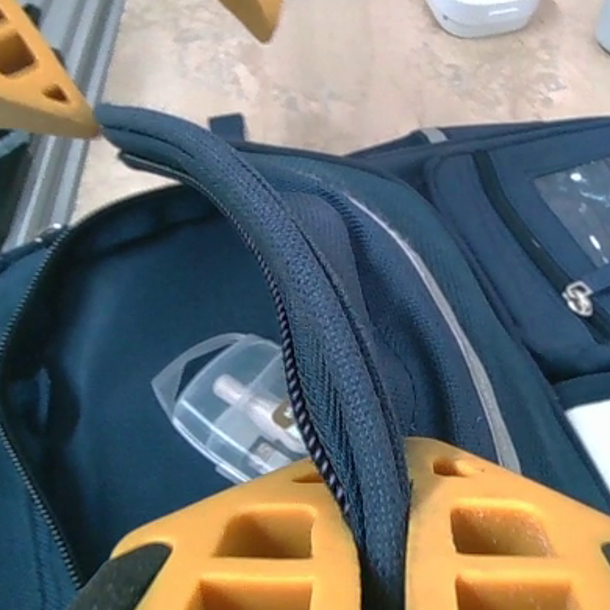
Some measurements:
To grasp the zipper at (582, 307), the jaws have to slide right.
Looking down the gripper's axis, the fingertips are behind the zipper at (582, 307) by 17 centimetres.
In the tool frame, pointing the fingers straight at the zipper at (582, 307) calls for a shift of 8 centimetres right and 7 centimetres down.
